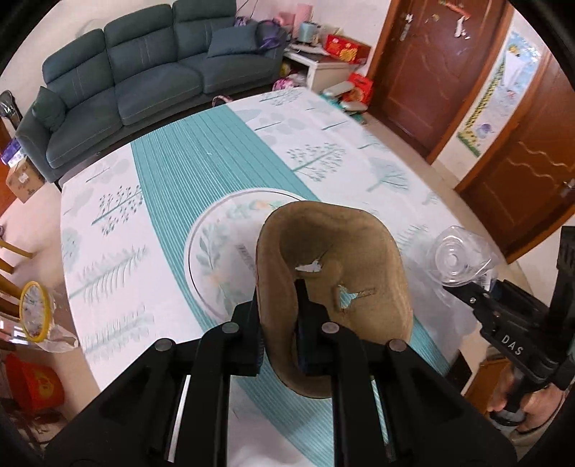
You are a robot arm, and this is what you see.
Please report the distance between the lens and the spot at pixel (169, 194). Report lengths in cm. 30.6
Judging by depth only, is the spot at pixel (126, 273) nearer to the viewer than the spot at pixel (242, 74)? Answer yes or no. yes
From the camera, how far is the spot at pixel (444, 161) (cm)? 160.9
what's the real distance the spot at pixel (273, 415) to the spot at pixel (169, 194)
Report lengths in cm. 33.2
